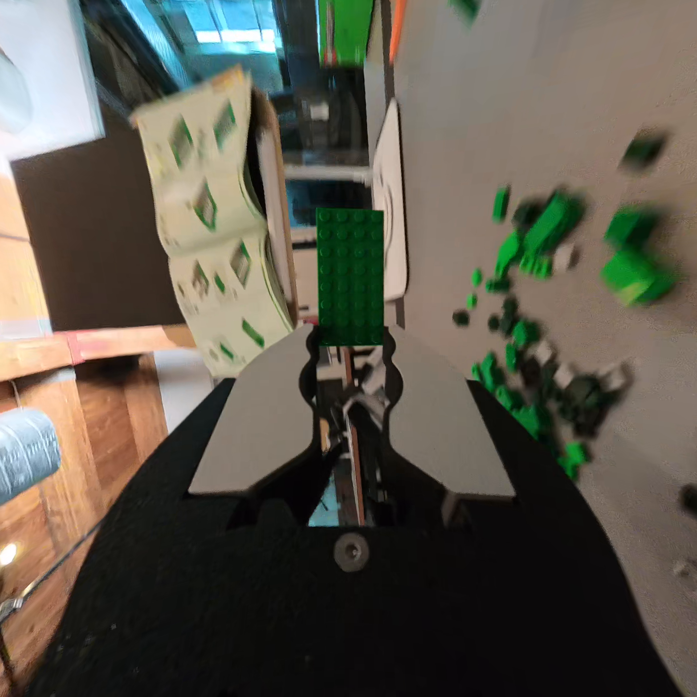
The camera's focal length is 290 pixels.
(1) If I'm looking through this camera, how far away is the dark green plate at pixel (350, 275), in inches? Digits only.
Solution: 5.4
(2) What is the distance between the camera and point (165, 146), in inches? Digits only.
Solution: 15.9
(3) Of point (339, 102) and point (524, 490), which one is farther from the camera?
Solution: point (339, 102)
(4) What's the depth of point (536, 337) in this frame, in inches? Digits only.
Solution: 5.9
